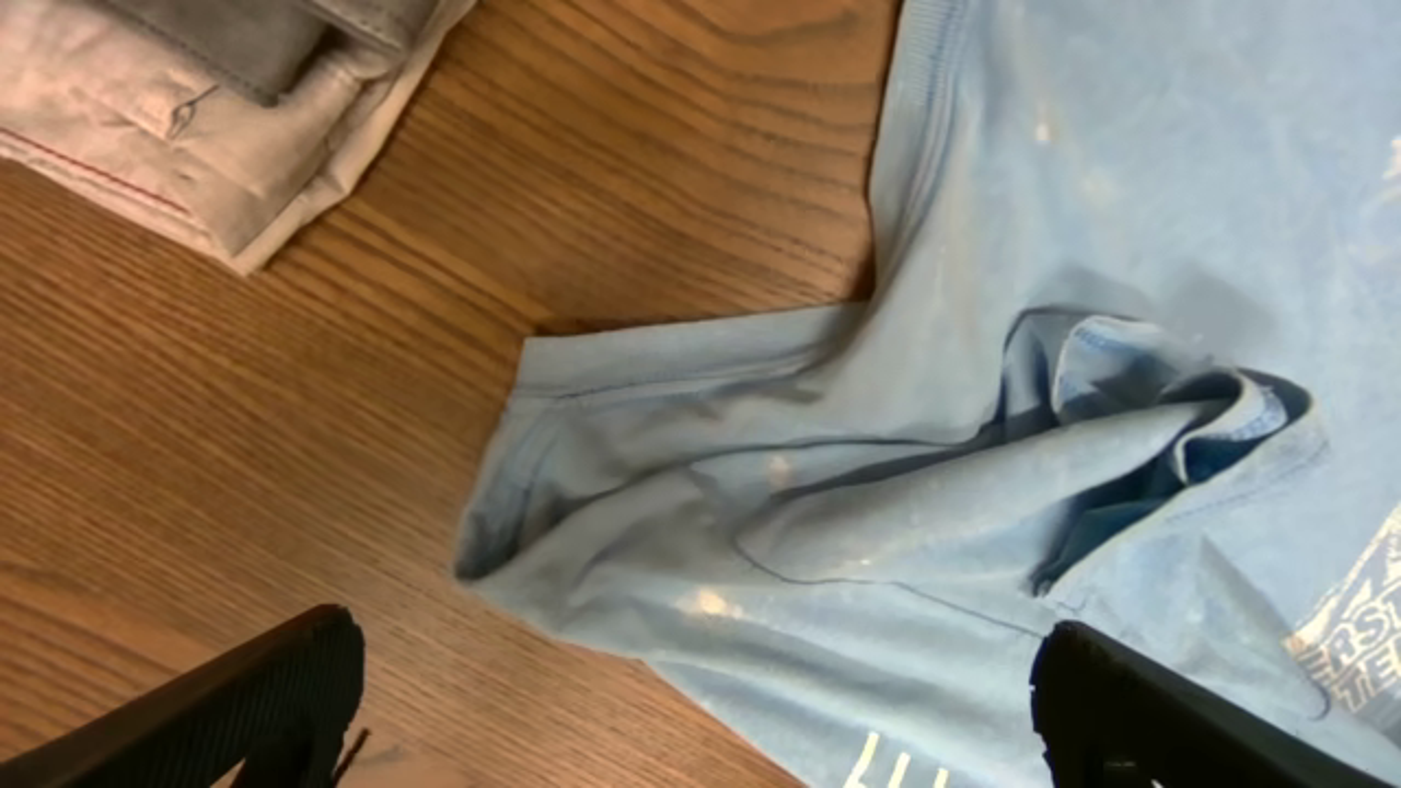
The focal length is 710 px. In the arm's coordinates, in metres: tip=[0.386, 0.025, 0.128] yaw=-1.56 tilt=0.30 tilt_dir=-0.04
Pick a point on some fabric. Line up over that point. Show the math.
Fabric: at (811, 500)
Spot straight below the gripper: (691, 438)
Gap right in the picture ≈ 0.037 m
Gap up in the picture ≈ -0.017 m
Picture right, in the arm's axes = (cos(yaw), sin(yaw)) = (cos(-1.56), sin(-1.56)) = (0.011, -1.000)
Picture up, in the arm's axes = (-sin(yaw), cos(yaw)) = (1.000, 0.011)
Move = gap right × picture right + gap up × picture up = 0.037 × (0.011, -1.000) + (-0.017) × (1.000, 0.011) = (-0.017, -0.037) m
Target = tip + move = (0.386, 0.025) + (-0.017, -0.037) = (0.369, -0.012) m
Length of the move = √((-0.017)² + (-0.037)²) = 0.041 m
Lined up to begin with (within 0.02 m)? 0.041 ≥ 0.02, so no
